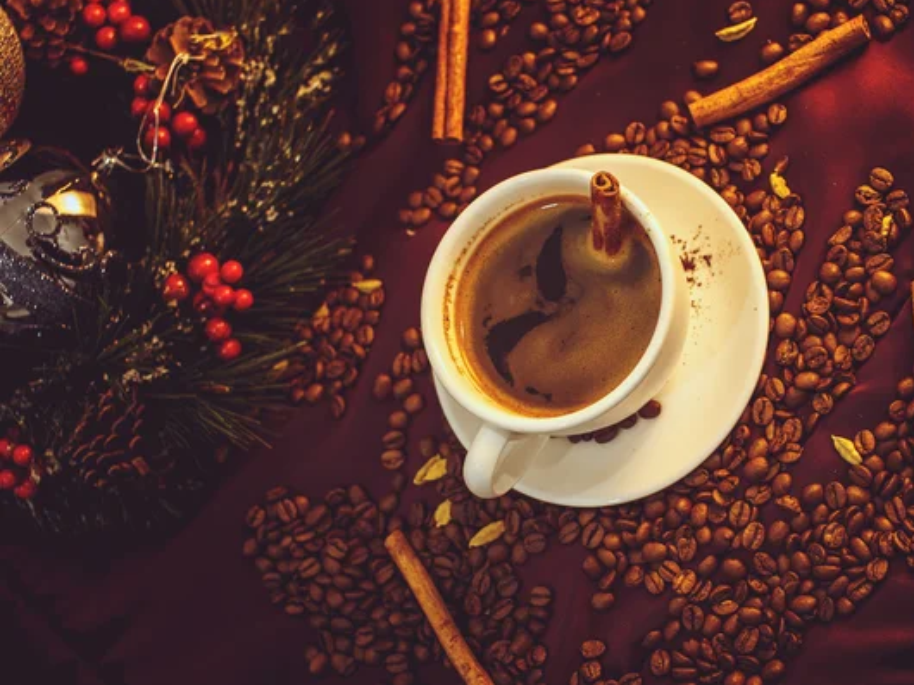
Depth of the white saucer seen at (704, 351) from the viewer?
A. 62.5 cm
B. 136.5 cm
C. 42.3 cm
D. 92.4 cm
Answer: A
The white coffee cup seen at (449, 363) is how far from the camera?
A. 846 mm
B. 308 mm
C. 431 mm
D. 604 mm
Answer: D
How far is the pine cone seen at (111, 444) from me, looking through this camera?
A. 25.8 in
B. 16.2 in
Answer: A
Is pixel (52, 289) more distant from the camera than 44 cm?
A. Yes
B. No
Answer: A
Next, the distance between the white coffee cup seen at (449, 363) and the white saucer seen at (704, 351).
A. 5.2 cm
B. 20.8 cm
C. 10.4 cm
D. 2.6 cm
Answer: C
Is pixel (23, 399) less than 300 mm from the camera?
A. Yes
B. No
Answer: B
